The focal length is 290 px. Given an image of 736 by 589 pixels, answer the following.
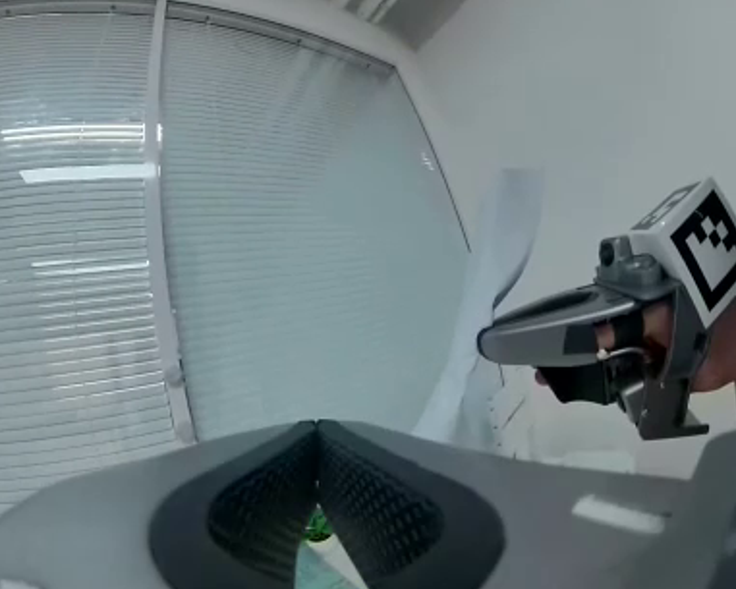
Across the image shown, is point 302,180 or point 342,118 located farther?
point 342,118

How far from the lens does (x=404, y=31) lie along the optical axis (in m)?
1.437

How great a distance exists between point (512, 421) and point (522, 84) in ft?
4.606

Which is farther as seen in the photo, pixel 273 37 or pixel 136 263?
pixel 273 37

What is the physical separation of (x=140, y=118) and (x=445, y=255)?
3.363ft

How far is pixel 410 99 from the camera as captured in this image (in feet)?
3.993

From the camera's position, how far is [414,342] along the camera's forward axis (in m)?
0.866

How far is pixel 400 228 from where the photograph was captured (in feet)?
3.098

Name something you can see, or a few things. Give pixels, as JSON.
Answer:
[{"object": "sheet", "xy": [491, 282]}]

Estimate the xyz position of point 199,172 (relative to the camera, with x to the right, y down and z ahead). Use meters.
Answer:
(-0.384, -0.285, 0.573)

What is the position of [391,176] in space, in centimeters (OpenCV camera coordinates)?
(8.7, -41.1, 98.0)

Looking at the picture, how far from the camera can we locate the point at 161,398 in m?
0.440

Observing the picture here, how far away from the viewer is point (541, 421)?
1.075 m

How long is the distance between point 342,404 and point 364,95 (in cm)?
111.0

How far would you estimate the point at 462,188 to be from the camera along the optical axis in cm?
123.4

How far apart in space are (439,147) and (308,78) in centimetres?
63.3

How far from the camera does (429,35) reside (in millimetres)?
1346

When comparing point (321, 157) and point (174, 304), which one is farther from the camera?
point (321, 157)
